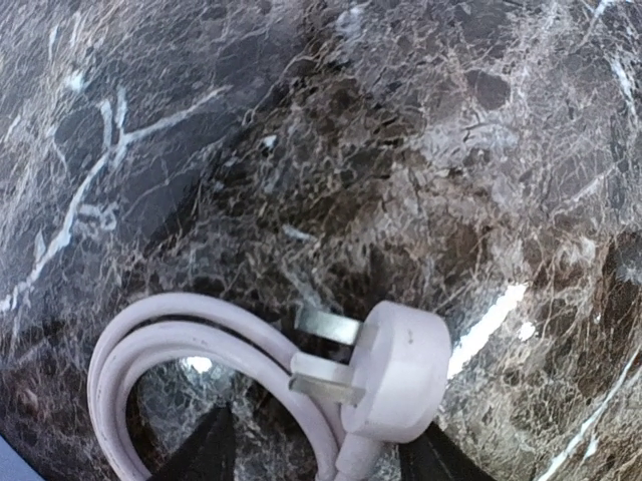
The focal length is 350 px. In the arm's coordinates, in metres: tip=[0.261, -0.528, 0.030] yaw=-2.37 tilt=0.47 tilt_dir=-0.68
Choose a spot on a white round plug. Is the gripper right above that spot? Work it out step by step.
White round plug: pixel (403, 369)
Going straight down, the gripper lands at: (321, 420)
Offset right in the picture ≈ 0.019 m
Offset up in the picture ≈ 0.024 m
Picture right, in the arm's axes = (cos(yaw), sin(yaw)) = (cos(-2.37), sin(-2.37)) = (-0.717, -0.697)
Picture up, in the arm's axes = (-sin(yaw), cos(yaw)) = (0.697, -0.717)
Move = offset right · picture right + offset up · picture up = 0.019 · (-0.717, -0.697) + 0.024 · (0.697, -0.717) = (0.003, -0.030) m
New position = tip + move = (0.261, -0.528) + (0.003, -0.030) = (0.264, -0.558) m
Length of the move = √(0.003² + (-0.030)²) = 0.030 m
Lined up (within 0.02 m)? 0.030 ≥ 0.02, so no
